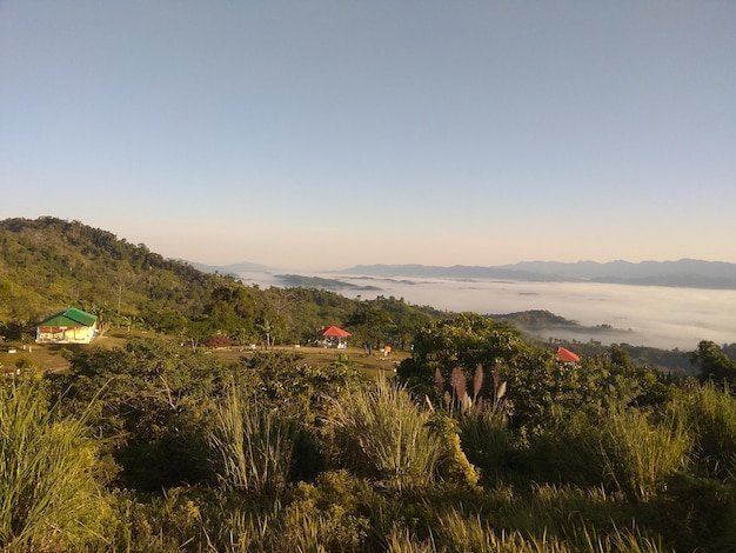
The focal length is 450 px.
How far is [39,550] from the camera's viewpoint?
2365 millimetres

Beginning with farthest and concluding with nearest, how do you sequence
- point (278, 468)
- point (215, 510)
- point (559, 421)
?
point (559, 421)
point (278, 468)
point (215, 510)

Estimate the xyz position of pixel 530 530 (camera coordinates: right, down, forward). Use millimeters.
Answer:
(913, 1420, 2504)

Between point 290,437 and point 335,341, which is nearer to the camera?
point 290,437

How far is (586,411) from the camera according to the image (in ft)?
19.7

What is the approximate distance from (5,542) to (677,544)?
358 centimetres

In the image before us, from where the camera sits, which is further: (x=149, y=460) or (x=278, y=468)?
(x=149, y=460)

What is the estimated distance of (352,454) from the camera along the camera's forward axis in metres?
4.49

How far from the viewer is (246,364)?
1045cm

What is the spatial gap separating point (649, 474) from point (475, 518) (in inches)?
58.1

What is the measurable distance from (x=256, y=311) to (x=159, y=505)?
49.1 m

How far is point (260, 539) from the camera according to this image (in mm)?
2715

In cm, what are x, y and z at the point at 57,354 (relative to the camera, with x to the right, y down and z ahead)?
(-1988, 500, 2855)

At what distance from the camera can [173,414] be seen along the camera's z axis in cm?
604

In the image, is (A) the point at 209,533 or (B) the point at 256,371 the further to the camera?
(B) the point at 256,371

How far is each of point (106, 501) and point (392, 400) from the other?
96.2 inches

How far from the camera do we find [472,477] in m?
3.80

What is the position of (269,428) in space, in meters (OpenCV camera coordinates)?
(-0.97, 1.51, 4.43)

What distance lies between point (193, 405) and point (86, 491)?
335 centimetres

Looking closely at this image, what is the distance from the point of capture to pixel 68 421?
3.07m

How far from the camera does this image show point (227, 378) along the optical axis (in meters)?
7.64

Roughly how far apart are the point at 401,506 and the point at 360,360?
29.3m

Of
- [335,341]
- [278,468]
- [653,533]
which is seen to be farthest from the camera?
[335,341]
